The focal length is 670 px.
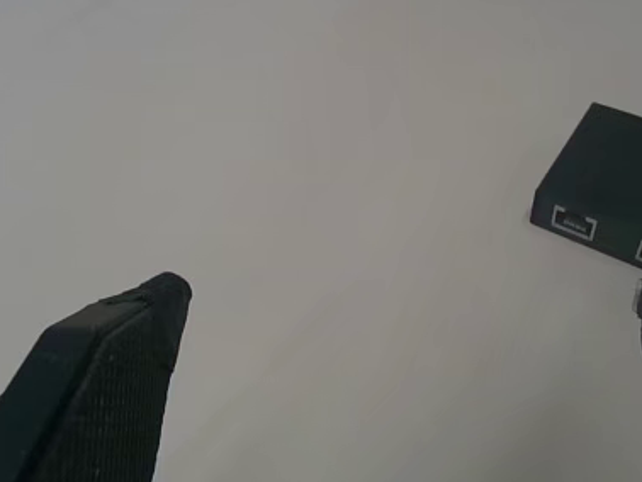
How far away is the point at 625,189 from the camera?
0.190 meters

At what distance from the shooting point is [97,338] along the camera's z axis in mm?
74

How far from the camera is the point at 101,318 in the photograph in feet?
0.261

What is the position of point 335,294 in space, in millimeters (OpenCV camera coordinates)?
(5, 16, 204)

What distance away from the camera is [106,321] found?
78 millimetres

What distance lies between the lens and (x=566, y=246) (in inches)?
7.88

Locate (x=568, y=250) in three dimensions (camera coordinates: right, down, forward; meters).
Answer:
(0.075, 0.003, 0.199)

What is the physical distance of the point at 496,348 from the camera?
0.590 feet

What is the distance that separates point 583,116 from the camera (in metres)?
0.210

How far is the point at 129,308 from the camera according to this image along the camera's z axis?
0.282 feet

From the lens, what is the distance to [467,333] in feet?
0.610

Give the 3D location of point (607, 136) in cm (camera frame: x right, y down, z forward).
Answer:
(8.9, -3.2, 20.3)
